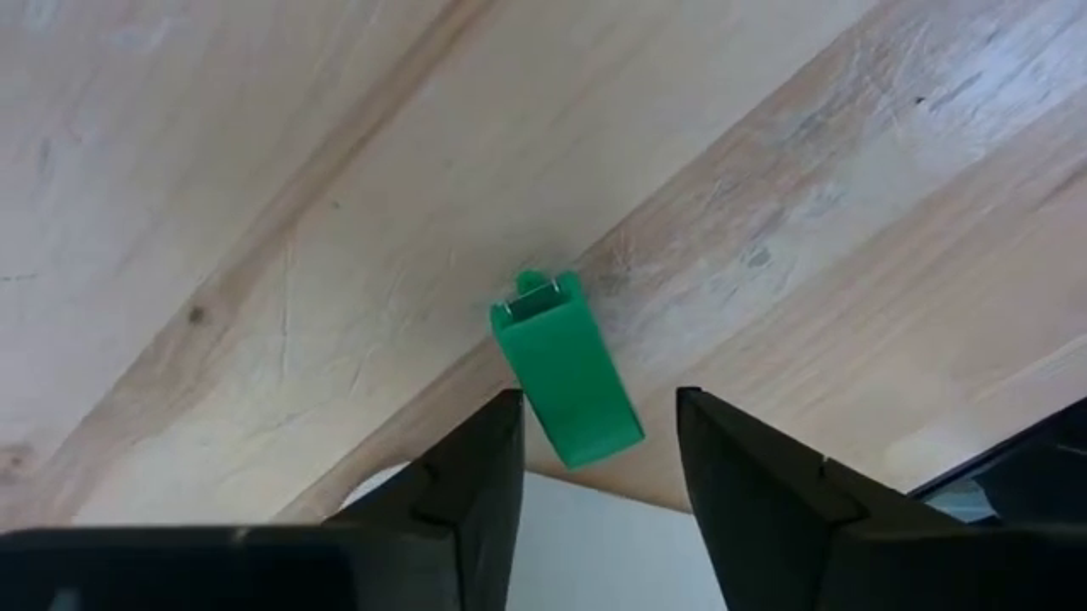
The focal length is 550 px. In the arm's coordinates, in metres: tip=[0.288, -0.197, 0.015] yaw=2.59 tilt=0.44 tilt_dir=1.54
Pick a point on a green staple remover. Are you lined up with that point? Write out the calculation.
Green staple remover: at (546, 325)
Going straight down, the gripper lands at: (598, 407)
Gap right in the image ≈ -0.009 m
Gap up in the image ≈ 0.018 m
Image right, in the arm's axes = (cos(yaw), sin(yaw)) = (cos(2.59), sin(2.59)) = (-0.852, 0.524)
Image up, in the arm's axes = (-sin(yaw), cos(yaw)) = (-0.524, -0.852)
Move = gap right × image right + gap up × image up = -0.009 × (-0.852, 0.524) + 0.018 × (-0.524, -0.852) = (-0.002, -0.020) m
Target = tip + move = (0.288, -0.197) + (-0.002, -0.020) = (0.286, -0.217) m
Distance to move = √((-0.002)² + (-0.020)²) = 0.02010 m
Lined up (within 0.02 m)? 0.02010 ≥ 0.02, so no
